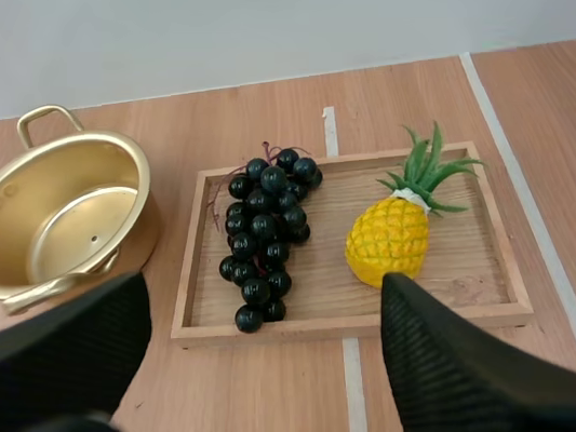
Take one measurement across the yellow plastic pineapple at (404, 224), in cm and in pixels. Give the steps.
Actual size: about 11.0 cm
Opposite edges: (370, 285), (439, 163)
Apparent size = sqrt((439 - 370)^2 + (285 - 163)^2) = 140 px
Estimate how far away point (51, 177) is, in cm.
40.0
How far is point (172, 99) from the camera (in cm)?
51.5
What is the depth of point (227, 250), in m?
0.366
